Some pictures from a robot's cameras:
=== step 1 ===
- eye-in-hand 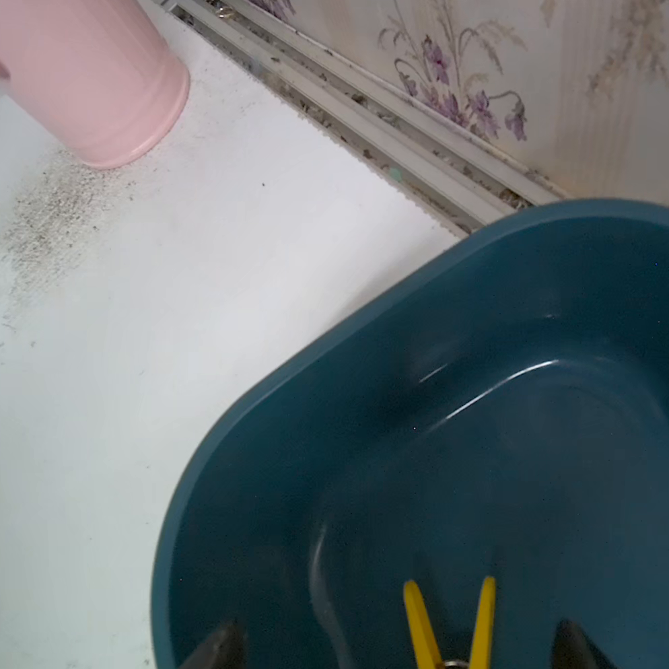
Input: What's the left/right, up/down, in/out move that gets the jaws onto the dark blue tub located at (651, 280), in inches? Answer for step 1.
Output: right: 2.8, up: 2.2 and forward: 2.5
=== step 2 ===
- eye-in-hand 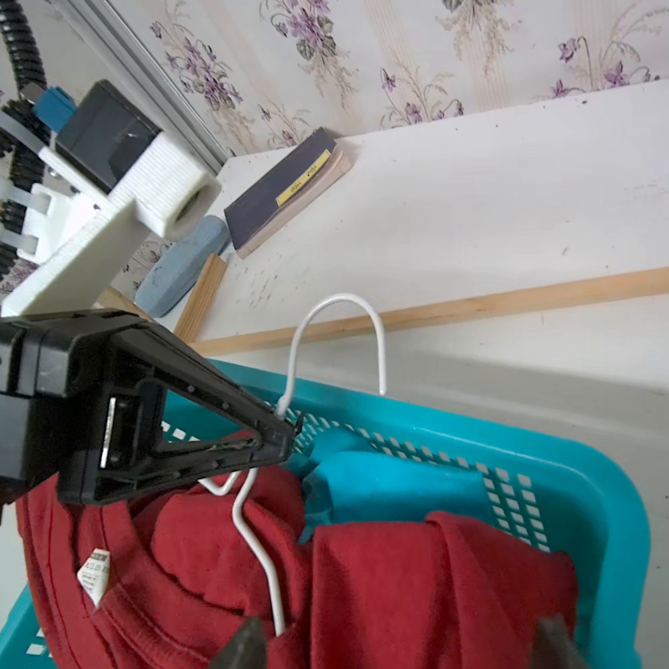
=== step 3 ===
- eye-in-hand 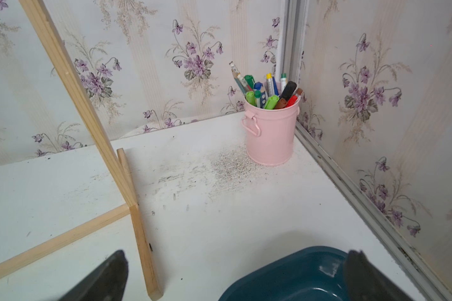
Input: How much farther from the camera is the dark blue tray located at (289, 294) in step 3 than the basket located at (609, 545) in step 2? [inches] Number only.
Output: 2.9
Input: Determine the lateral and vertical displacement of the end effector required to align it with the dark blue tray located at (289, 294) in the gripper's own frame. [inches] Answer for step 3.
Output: right: 2.4 and down: 6.3
